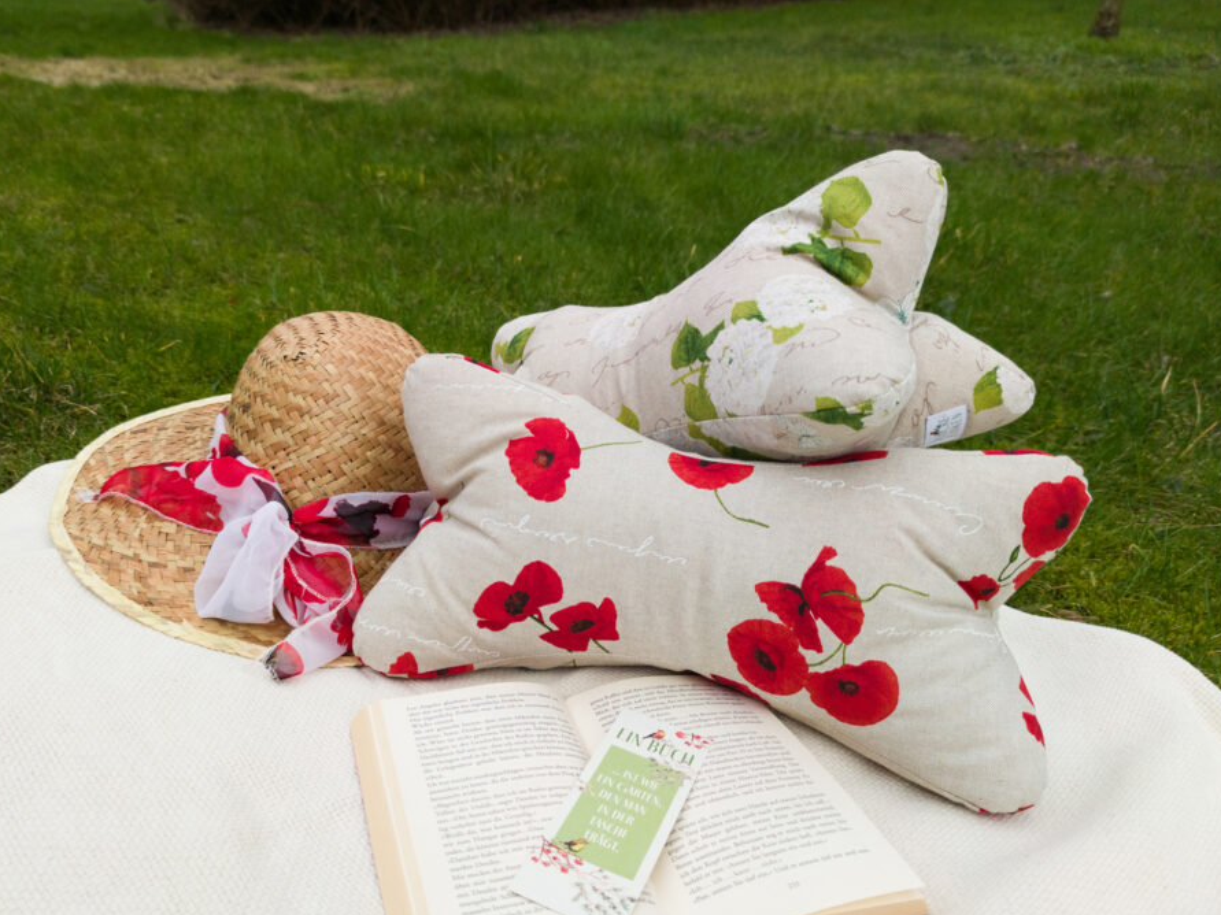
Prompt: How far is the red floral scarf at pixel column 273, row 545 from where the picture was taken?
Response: Its depth is about 68.7 cm.

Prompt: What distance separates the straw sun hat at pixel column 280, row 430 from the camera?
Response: Its depth is about 73.6 cm.

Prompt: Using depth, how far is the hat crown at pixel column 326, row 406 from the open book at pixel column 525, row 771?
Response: It comes to 28.1 cm.

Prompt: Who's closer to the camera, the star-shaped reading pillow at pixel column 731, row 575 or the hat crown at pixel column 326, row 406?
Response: The star-shaped reading pillow.

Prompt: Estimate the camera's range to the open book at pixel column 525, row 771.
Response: Close to 58.3 cm.

